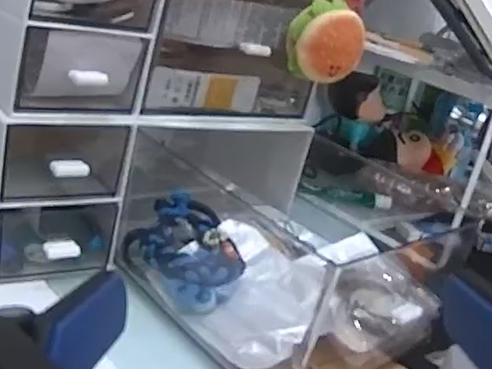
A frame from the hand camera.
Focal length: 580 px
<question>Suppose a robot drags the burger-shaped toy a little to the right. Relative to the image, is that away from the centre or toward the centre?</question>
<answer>away from the centre</answer>
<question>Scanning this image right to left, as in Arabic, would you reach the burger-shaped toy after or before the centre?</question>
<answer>before</answer>
